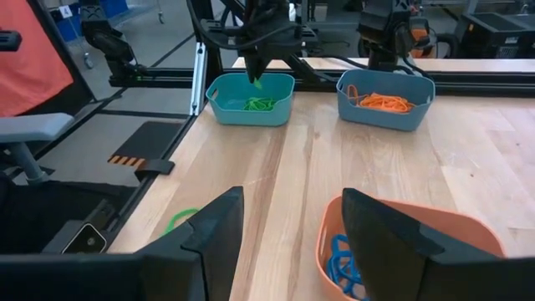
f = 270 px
Laterally, the orange basket at pixel (454,224) lies away from the gripper tips by 0.173 m to the right.
For the fingertips to be even with the orange basket at pixel (454,224), the arm must advance 0.128 m.
